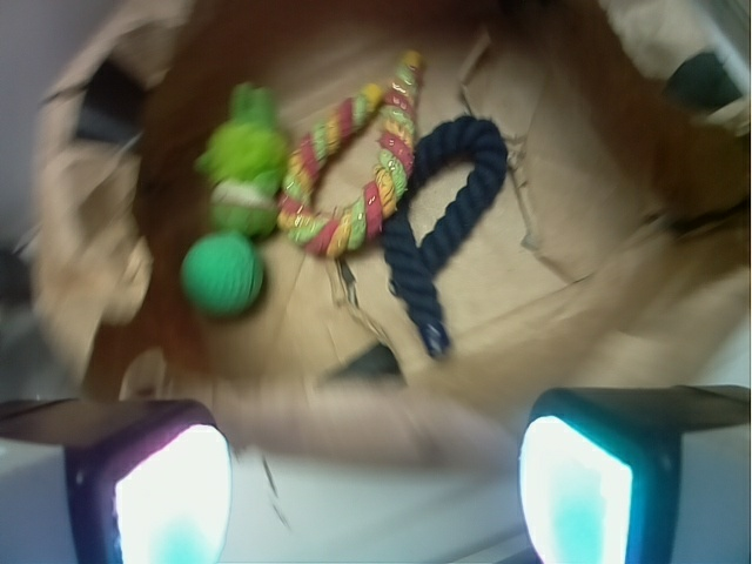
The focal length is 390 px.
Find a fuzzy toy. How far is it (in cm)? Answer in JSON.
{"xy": [242, 159], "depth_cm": 19.0}
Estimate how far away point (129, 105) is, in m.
0.144
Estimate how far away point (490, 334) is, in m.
0.194
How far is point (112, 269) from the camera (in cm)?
13.4
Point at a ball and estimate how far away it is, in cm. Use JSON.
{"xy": [223, 273], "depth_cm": 18.8}
